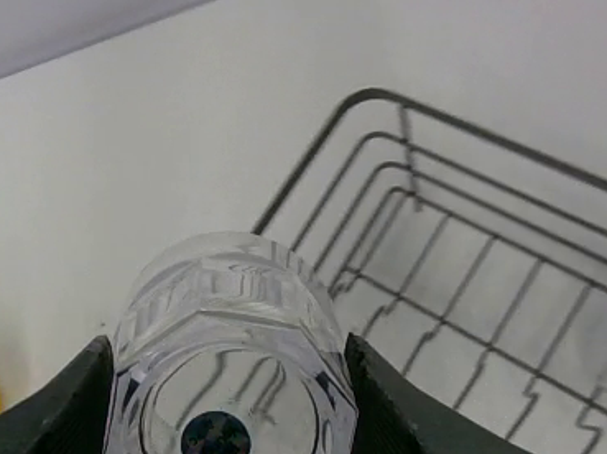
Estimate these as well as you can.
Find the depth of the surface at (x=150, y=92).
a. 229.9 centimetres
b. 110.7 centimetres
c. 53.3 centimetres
c
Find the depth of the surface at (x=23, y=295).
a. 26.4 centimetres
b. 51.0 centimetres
b
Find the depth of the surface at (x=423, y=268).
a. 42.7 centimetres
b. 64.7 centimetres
a
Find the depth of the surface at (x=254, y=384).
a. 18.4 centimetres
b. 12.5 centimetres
b
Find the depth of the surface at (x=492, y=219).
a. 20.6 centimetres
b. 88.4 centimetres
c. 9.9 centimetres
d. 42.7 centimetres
d
